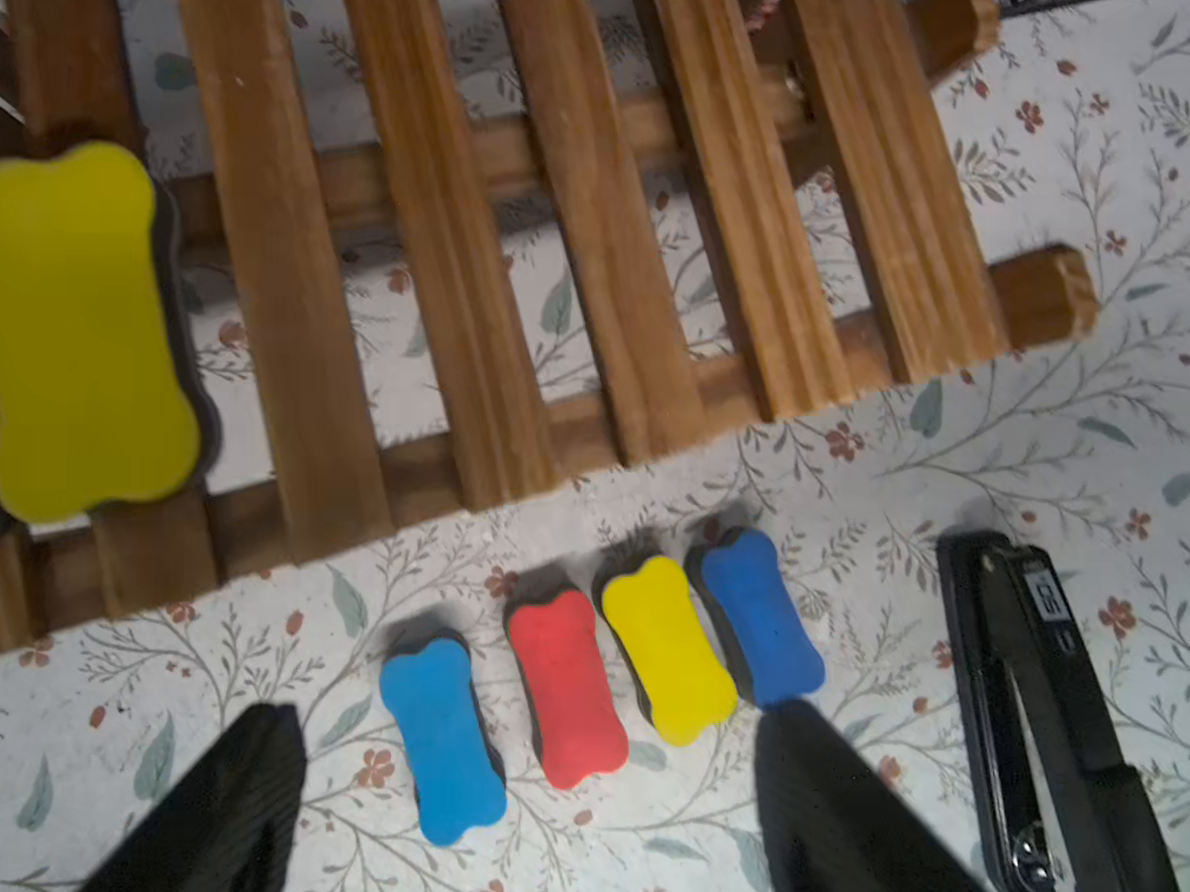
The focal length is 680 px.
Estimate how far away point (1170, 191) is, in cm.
37.6
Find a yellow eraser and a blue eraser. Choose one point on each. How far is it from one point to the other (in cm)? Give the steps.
Yellow eraser: at (98, 433), depth: about 13.5 cm
Blue eraser: at (428, 677), depth: about 27.3 cm
Gap in the image plane: about 11.7 cm
Depth gap = 27.3 - 13.5 = 13.8 cm
Straight-line distance = sqrt(gap in the image plane^2 + depth gap^2) = sqrt(11.7^2 + 13.8^2) = 18.1 cm
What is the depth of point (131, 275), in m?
0.140
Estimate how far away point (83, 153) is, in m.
0.141
